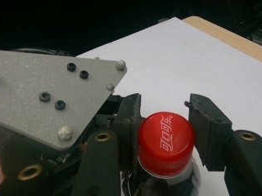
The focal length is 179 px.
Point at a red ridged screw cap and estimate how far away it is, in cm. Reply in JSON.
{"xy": [164, 141], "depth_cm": 8.5}
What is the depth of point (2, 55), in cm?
6.3
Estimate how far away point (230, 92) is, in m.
0.36
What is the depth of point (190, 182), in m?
0.12
